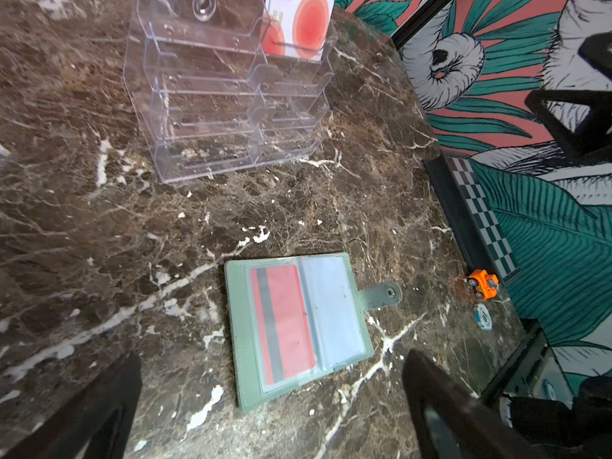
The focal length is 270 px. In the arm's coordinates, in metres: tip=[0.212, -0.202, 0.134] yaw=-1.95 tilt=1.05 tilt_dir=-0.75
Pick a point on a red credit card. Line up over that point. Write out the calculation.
Red credit card: pixel (280, 306)
Where the gripper would land: (169, 363)
Offset right in the picture ~ 0.088 m
Offset up in the picture ~ 0.041 m
Picture right, in the arm's axes = (cos(yaw), sin(yaw)) = (cos(-1.95), sin(-1.95)) = (-0.370, -0.929)
Picture up, in the arm's axes = (-sin(yaw), cos(yaw)) = (0.929, -0.370)
Move = offset right * picture right + offset up * picture up = 0.088 * (-0.370, -0.929) + 0.041 * (0.929, -0.370) = (0.006, -0.097) m
Goal = tip + move = (0.212, -0.202) + (0.006, -0.097) = (0.218, -0.299) m
Length of the move = sqrt(0.006**2 + (-0.097)**2) = 0.097 m
Lined up before the move (within 0.02 m)? 0.097 >= 0.02, so no
